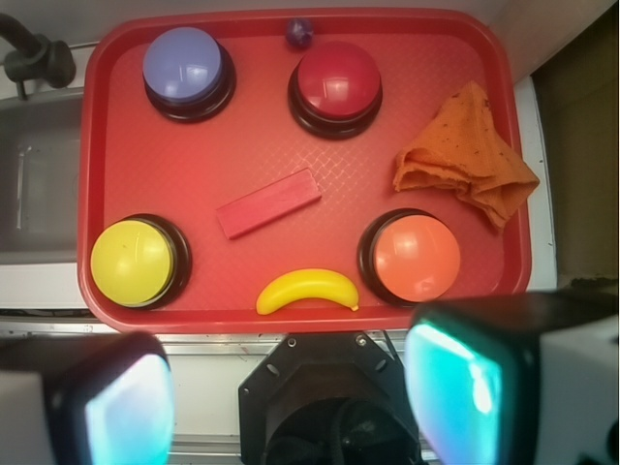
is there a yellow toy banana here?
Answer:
yes, there's a yellow toy banana near the bottom edge of the tray.
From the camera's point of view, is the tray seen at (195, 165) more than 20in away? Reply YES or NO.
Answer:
NO.
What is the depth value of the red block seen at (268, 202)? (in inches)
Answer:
11.1in.
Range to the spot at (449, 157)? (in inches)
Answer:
10.5in.
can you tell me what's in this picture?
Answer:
a red tray holds four round push buttons in blue, red, yellow and orange, along with a red block, a yellow toy banana, a small dark purple ball and a crumpled orange cloth, with parts of a gripper at the bottom and a sink on the left.
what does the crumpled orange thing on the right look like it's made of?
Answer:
it looks like it's made of fabric.
